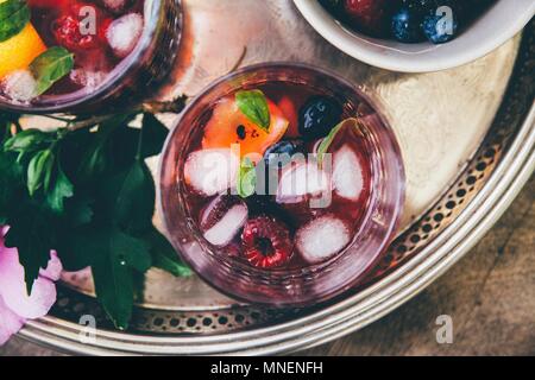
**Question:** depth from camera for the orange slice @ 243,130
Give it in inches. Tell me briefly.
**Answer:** Measured from the camera, the orange slice @ 243,130 is 13.3 in away.

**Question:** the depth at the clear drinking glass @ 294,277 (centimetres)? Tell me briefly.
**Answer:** Along the camera's viewing axis, the clear drinking glass @ 294,277 is 35.0 cm out.

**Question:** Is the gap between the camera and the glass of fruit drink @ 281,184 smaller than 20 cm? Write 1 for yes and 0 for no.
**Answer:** 0

